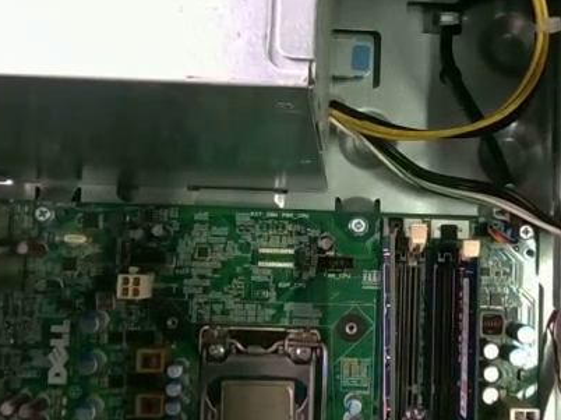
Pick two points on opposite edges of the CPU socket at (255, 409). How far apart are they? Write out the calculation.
True span ≈ 4.5 cm
Opposite edges: (202, 409), (313, 410)
Span in the image = √((313 - 202)² + (410 - 409)²) = 111 px
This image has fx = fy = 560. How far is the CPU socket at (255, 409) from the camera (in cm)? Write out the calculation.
Depth = focal length · true span / span in the image = 560 · 4.5 / 111 = 22.7 cm
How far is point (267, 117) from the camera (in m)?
0.119
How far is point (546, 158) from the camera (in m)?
0.251
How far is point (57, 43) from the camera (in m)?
0.095
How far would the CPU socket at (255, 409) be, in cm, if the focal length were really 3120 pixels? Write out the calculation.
Depth = focal length · true span / span in the image = 3120 · 4.5 / 111 = 126.5 cm
